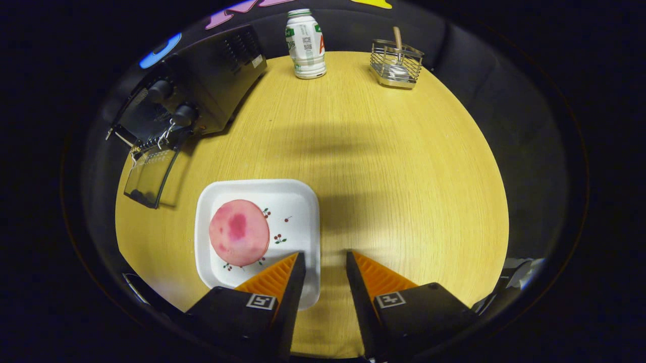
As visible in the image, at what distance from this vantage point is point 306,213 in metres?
0.17

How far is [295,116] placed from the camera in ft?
0.71

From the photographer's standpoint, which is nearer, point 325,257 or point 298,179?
point 325,257

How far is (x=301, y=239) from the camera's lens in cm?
16.2

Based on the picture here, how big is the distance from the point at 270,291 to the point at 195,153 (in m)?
0.28

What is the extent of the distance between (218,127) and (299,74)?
188 millimetres

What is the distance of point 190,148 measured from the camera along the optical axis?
0.735 feet

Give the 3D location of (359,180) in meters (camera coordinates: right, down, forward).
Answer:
(0.035, -0.010, 0.178)

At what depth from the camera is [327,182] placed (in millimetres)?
180

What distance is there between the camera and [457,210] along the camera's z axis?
156 mm

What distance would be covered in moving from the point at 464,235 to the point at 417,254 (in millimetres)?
74

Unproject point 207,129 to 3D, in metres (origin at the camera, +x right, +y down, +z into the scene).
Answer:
(-0.183, -0.102, 0.189)

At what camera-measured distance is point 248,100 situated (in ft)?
0.81

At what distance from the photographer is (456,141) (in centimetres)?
18.6

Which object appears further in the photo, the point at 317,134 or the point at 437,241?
the point at 317,134

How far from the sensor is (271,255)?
157mm

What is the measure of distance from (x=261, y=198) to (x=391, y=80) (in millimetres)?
297

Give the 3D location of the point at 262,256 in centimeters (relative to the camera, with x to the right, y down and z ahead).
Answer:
(-7.0, 8.5, 15.6)

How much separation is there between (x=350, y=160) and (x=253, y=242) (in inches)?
6.03

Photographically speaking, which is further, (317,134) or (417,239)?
(317,134)

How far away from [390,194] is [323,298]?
0.15 m
